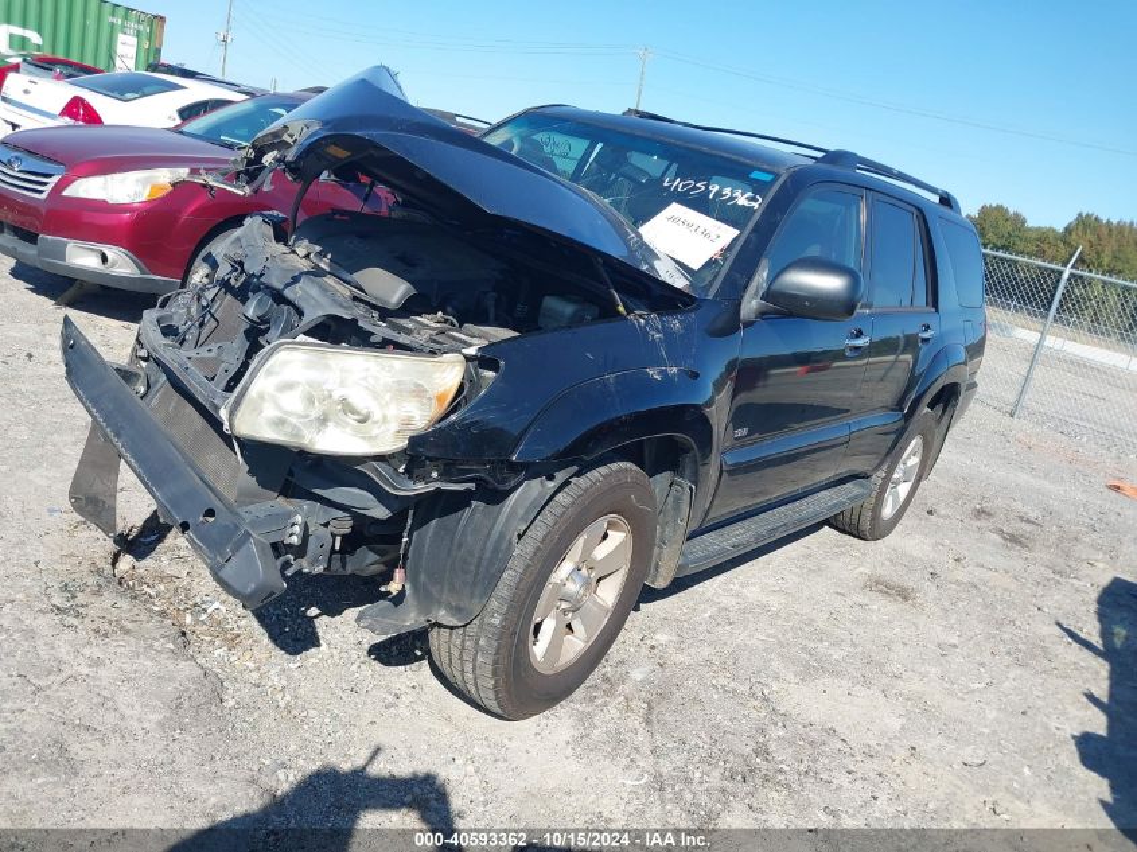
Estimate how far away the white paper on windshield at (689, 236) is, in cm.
355.3
